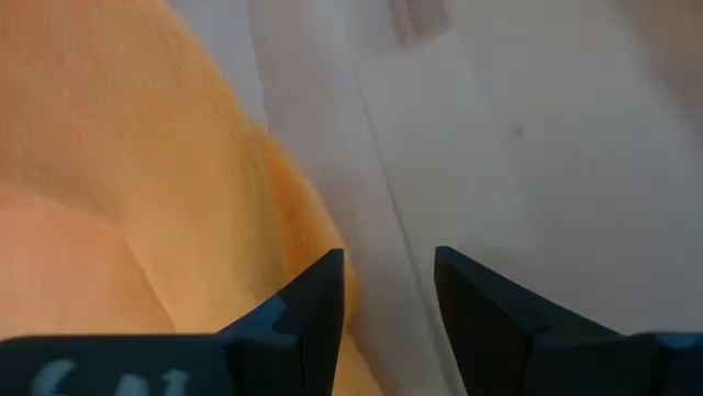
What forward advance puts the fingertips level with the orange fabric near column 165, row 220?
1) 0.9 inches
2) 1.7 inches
2) 1.7 inches
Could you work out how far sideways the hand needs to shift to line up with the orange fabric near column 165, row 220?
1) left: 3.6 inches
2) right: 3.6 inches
1) left: 3.6 inches
